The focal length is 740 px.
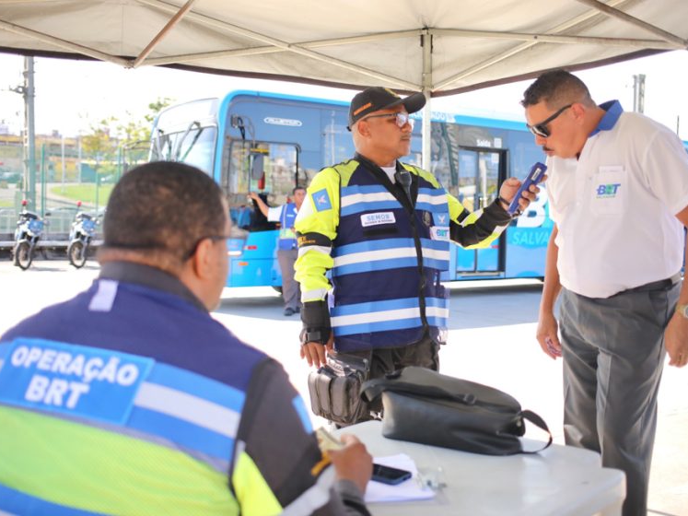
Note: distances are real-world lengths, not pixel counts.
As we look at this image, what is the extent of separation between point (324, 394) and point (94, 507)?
183cm

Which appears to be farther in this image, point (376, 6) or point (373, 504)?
point (376, 6)

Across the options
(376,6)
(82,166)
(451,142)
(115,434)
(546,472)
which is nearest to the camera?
(115,434)

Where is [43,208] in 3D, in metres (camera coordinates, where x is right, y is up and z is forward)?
(-9.76, 1.60, 24.22)

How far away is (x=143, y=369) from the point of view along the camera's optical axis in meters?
1.22

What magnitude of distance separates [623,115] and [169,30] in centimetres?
250

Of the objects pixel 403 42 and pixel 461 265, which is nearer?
pixel 403 42

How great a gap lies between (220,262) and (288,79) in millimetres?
3959

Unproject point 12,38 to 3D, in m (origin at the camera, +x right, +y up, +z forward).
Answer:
(-1.90, 1.26, 4.27)

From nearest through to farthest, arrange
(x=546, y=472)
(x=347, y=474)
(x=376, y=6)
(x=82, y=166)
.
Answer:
(x=347, y=474), (x=546, y=472), (x=376, y=6), (x=82, y=166)

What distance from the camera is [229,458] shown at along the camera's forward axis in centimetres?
120

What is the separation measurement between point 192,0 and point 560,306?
7.79 ft

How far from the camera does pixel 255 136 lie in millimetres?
11369

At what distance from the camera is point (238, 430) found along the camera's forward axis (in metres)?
1.20

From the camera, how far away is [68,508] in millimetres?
1226

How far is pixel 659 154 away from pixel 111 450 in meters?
2.24

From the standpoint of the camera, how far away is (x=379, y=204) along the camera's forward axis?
327 centimetres

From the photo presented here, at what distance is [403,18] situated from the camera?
172 inches

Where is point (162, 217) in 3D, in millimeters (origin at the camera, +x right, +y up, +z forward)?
(-334, 74, 1369)

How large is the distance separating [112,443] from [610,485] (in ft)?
3.83

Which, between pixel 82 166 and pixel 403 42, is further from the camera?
pixel 82 166

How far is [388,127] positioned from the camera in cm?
336

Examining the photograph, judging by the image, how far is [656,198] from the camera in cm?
276
